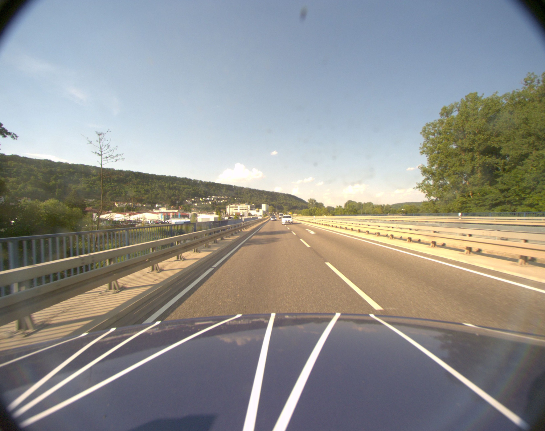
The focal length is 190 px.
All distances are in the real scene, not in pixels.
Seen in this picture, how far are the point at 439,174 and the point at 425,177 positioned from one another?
3576 mm

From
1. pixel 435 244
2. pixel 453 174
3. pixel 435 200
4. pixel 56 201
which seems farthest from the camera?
pixel 435 200

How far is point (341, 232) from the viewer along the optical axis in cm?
1526

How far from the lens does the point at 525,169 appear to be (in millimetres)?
37045

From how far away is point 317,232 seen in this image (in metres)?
15.9

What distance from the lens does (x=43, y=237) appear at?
37.6 ft

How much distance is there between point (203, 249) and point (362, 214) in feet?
123

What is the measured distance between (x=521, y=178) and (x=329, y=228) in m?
44.5

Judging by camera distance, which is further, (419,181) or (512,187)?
(419,181)

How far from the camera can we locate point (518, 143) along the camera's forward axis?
37354 mm

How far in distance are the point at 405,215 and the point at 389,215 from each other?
3520 mm

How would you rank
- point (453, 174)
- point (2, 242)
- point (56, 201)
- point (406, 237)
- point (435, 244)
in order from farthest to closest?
point (453, 174) > point (56, 201) > point (2, 242) > point (406, 237) > point (435, 244)

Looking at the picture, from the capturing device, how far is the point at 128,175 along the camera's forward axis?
1755 centimetres

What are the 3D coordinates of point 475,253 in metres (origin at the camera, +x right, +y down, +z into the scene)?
(6.92, 1.23, 6.56)

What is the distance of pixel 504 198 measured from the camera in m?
37.1

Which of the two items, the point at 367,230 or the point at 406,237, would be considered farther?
the point at 367,230

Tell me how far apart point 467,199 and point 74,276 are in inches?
2603

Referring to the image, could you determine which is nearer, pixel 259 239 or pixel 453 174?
pixel 259 239

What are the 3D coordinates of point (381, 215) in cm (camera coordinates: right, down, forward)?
(1722, -41, 3058)

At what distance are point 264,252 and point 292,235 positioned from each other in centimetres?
604

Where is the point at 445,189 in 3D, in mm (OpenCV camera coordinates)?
(51161, -8398, 56883)

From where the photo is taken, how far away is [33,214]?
11128 mm

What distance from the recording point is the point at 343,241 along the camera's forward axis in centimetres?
1078
